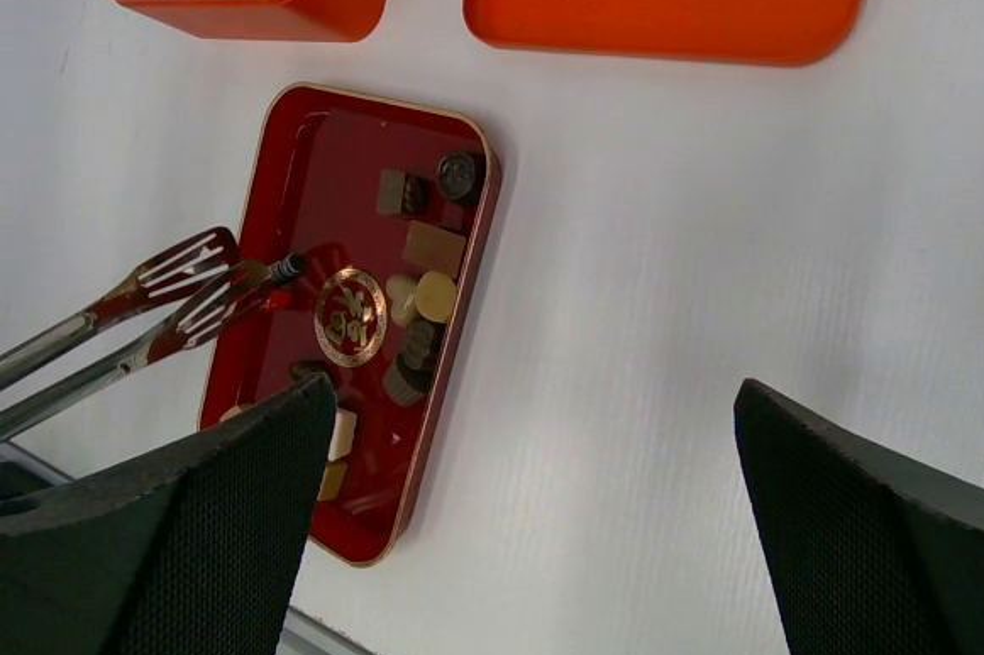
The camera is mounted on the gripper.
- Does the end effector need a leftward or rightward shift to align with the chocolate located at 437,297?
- Should be left.
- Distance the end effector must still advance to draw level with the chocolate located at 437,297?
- It's 13.2 cm.
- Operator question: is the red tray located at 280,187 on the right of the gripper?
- No.
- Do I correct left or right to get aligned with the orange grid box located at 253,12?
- It's left for the orange grid box located at 253,12.
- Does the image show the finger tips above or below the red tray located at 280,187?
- The finger tips appear below the red tray located at 280,187 in the image.
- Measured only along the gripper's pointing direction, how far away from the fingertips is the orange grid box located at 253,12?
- 26.9 cm.
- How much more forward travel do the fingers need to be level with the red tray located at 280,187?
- 22.8 cm in the pointing direction.
